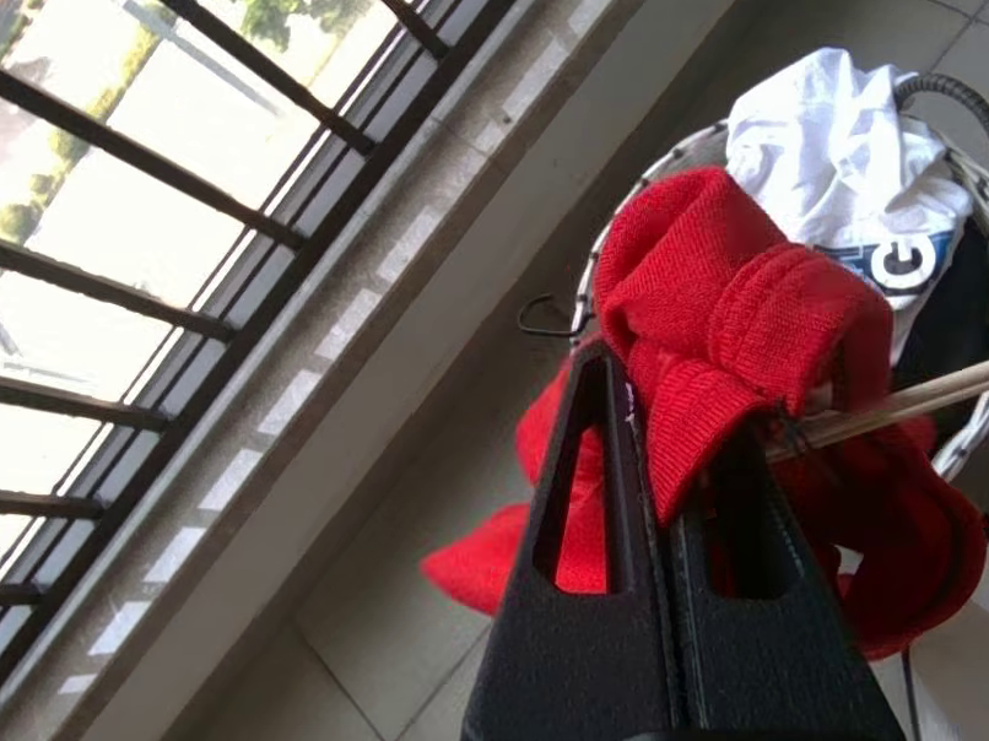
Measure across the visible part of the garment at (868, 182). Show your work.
True size ~ 21.4 cm
Edge pixels: (775, 74), (944, 271)
Apparent size = sqrt((944 - 775)**2 + (271 - 74)**2) = 260 px
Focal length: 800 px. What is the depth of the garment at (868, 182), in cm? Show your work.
Depth = focal length * true size / apparent size = 800 * 21.4 / 260 = 65.8 cm
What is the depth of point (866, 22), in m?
1.027
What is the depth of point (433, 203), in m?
0.881
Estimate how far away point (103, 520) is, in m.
0.887
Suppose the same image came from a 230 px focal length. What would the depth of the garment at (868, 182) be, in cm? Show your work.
Depth = focal length * true size / apparent size = 230 * 21.4 / 260 = 18.9 cm
